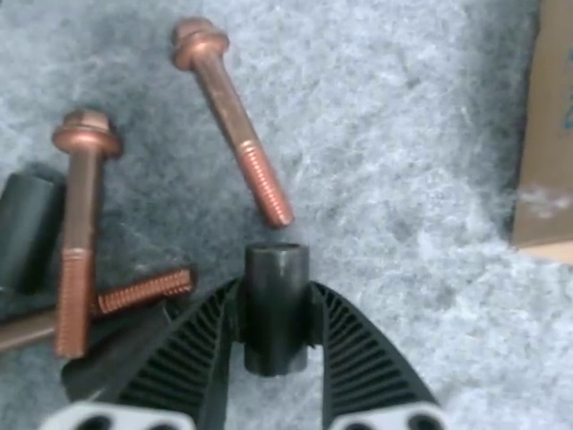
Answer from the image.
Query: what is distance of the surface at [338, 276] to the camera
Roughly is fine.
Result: About 134 mm from the camera.
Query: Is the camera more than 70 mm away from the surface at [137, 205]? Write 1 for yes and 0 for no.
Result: 1
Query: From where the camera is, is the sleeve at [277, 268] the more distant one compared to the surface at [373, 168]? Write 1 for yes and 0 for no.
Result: 0
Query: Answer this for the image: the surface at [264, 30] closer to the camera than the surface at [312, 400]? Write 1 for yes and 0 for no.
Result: 0
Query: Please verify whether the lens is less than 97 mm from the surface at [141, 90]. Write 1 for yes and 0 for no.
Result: 0
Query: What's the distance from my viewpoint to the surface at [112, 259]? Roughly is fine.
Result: About 131 mm.
